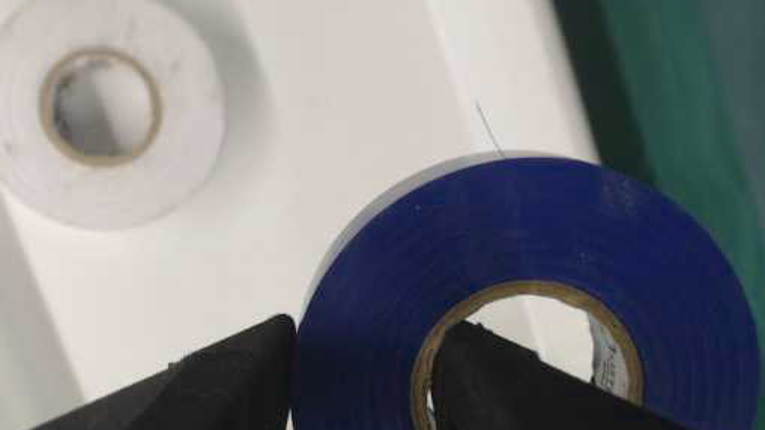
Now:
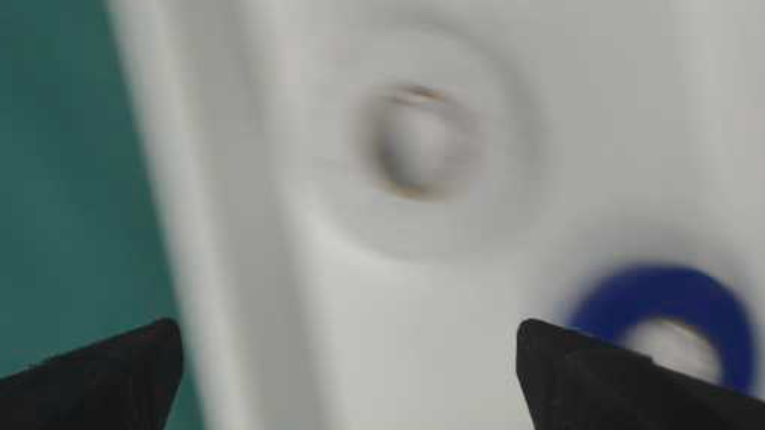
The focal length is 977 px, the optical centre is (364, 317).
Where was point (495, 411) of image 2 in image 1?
hidden
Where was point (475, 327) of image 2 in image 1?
[230, 277]
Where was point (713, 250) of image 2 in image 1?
[478, 147]
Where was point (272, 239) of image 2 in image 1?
out of view
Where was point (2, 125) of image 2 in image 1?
out of view
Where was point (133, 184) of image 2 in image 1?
out of view
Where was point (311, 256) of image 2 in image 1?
[34, 239]
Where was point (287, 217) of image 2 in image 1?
out of view
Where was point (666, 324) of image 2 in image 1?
hidden
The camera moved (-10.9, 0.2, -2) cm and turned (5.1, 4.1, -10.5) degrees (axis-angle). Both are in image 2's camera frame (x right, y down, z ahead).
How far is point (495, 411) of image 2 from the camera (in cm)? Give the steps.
In image 1: hidden, so can't triangulate
Depth by eye ≈ 35.6 cm
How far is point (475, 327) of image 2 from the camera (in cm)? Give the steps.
In image 1: (230, 277)
Lens distortion: small
Corrected for the turn = (230, 277) rotated by (-5.1, -4.1, 10.5) degrees = (160, 333)
Disparity in x = 160 - 475 = -315 px
Pixels from centre = 160 - 364 = -204 px
Depth = (focal length * move right - pixels from centre * move ahead) / disparity = (977 * (-10.9) - (-204) * (-2)) / (-315) = (-10649.3 - 408) / (-315) = -11057.3 / (-315) = 35.1 cm
